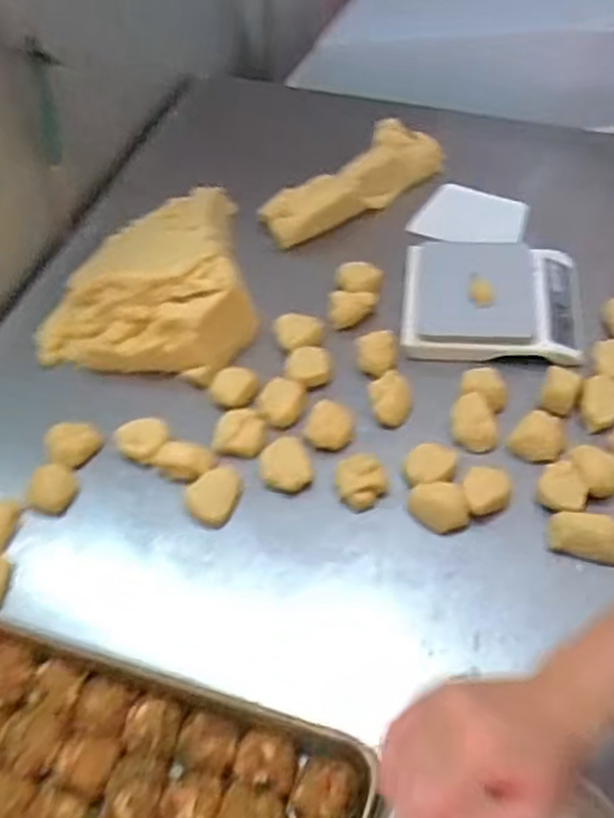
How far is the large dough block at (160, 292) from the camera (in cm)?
82.4
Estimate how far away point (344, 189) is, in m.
0.889
